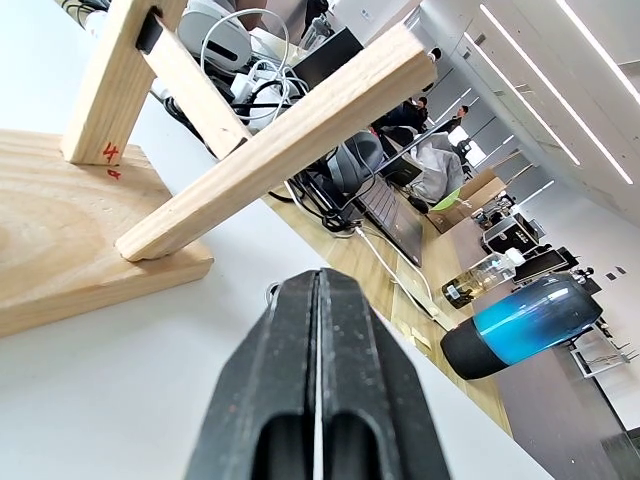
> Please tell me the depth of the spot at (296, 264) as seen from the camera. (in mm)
377 mm.
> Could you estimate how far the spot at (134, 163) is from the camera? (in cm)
Estimated at 24.8 cm.
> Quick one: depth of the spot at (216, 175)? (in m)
About 0.151 m from the camera.
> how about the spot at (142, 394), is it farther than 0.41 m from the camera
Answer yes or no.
No
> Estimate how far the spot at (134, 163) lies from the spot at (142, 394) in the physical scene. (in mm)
Approximately 177 mm.
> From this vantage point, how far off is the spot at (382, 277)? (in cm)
Looks like 54.6 cm.
